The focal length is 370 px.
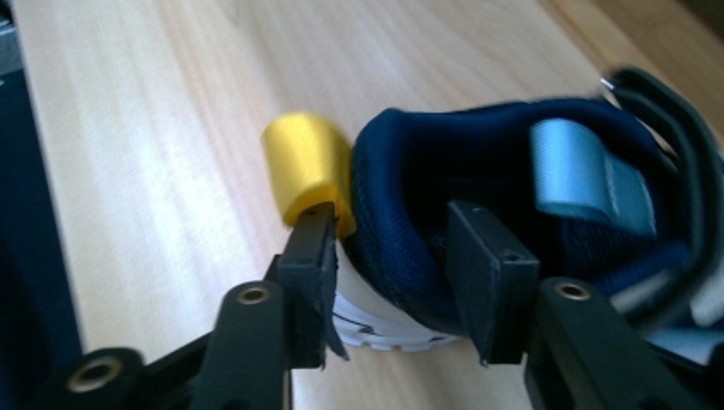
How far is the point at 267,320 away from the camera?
0.198ft

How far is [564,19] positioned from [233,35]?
8.30 inches

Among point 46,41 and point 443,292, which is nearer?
point 443,292

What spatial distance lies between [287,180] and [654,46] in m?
0.26

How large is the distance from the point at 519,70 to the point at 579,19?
5.8cm

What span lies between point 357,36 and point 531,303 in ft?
0.68

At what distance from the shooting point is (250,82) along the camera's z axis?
8.65 inches

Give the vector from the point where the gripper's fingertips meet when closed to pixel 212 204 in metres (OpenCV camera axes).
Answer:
(-0.086, -0.007, 0.080)

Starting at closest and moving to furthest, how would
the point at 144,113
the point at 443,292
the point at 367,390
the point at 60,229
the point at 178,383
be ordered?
1. the point at 178,383
2. the point at 443,292
3. the point at 367,390
4. the point at 60,229
5. the point at 144,113

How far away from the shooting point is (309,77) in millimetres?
221

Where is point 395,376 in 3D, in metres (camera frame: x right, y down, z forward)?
(0.015, 0.076, 0.163)

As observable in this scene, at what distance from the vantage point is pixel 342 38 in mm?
232

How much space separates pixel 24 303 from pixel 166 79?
16.2cm

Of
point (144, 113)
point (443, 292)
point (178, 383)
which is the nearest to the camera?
point (178, 383)

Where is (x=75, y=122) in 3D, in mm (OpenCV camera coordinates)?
(-162, -47, 210)

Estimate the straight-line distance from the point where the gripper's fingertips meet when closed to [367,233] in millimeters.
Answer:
16

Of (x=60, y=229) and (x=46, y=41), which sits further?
(x=46, y=41)

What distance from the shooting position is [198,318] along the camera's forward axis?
17.2cm

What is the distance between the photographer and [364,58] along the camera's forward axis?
0.23 m

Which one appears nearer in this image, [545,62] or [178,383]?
[178,383]

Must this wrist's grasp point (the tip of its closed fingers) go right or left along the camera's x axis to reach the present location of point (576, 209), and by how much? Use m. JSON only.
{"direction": "right", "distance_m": 0.047}

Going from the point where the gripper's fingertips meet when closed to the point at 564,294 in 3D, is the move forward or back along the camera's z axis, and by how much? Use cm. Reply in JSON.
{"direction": "back", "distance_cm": 4.6}

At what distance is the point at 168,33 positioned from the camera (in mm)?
233

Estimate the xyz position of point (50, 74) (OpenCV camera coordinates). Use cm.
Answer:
(-18.7, -7.8, 22.1)

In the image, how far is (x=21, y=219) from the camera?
9.49 inches

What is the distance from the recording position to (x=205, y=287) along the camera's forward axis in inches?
6.99

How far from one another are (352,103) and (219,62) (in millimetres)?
87
